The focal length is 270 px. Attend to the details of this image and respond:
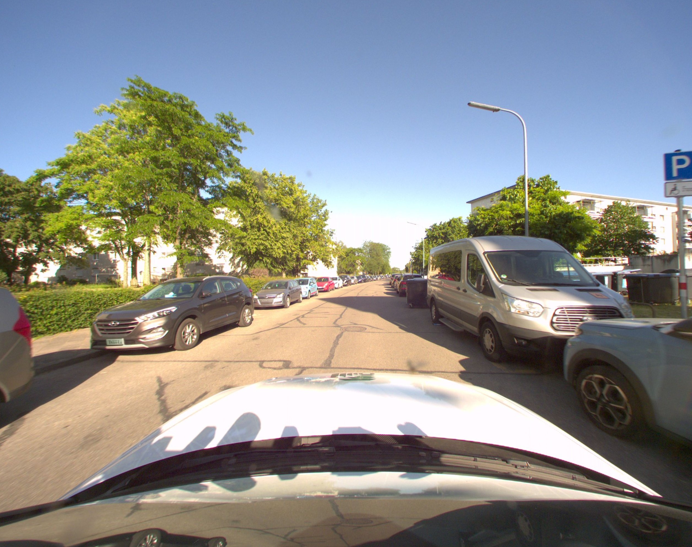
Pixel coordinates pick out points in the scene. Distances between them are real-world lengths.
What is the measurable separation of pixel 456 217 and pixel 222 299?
2667 cm

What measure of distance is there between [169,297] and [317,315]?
5.21 m

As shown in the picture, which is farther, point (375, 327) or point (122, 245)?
point (122, 245)

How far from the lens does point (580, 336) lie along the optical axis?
286 centimetres

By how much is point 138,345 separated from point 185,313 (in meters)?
0.99

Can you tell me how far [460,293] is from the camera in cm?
613

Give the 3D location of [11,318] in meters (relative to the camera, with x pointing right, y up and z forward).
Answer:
(-3.80, -0.50, 3.10)

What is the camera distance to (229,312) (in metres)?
7.73

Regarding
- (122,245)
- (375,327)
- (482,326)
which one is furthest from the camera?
(122,245)

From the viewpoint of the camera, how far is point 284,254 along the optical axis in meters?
34.6

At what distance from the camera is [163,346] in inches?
215

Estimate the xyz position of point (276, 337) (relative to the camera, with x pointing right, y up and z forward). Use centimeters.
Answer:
(-179, -161, 694)

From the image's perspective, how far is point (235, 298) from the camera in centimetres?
804

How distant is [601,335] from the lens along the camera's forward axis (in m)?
2.62

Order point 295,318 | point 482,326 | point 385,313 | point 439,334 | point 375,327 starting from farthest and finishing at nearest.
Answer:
1. point 385,313
2. point 295,318
3. point 375,327
4. point 439,334
5. point 482,326

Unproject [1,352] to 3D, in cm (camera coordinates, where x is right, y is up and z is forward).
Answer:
(-375, -85, 297)

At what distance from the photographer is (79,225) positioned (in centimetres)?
2124

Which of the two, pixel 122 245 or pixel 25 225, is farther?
pixel 25 225

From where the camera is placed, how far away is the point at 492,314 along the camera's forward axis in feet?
15.1

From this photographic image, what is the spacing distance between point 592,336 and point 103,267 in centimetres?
6432

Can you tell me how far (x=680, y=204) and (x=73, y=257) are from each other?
121740mm

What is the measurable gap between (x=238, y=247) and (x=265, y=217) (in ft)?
16.4

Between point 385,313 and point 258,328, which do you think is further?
point 385,313
